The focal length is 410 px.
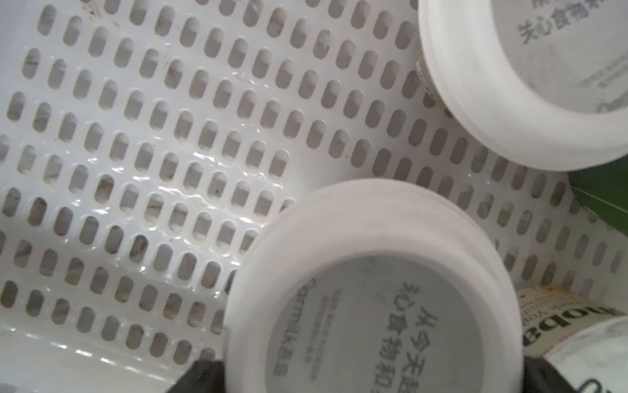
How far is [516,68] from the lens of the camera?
0.291 feet

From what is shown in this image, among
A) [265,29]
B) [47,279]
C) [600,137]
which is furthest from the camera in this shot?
[47,279]

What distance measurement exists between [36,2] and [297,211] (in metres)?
0.14

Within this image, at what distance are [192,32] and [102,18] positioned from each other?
3.1 cm

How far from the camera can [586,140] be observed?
0.08 m

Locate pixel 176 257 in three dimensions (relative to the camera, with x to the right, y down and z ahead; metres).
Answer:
(-0.052, 0.021, 0.173)

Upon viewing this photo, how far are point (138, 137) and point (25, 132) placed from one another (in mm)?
40

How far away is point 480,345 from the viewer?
92mm

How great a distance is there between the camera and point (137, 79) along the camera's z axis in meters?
0.16

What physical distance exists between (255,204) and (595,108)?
12.2cm

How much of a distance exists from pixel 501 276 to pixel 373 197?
0.109 feet

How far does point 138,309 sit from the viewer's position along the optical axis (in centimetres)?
17.8

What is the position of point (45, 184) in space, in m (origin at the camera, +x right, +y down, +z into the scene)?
(-0.098, -0.006, 0.170)

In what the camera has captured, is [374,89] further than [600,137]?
Yes

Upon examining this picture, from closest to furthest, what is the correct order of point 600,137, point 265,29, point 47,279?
point 600,137 < point 265,29 < point 47,279

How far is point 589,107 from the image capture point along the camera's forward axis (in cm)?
8.5

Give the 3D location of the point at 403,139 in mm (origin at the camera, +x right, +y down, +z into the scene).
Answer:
(37, -22, 161)

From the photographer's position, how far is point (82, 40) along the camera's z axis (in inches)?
6.31

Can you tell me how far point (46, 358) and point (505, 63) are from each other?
18.9 cm

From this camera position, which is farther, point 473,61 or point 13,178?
point 13,178

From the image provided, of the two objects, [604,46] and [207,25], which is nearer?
[604,46]

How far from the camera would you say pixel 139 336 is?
18.1 cm

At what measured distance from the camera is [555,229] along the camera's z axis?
0.17 m
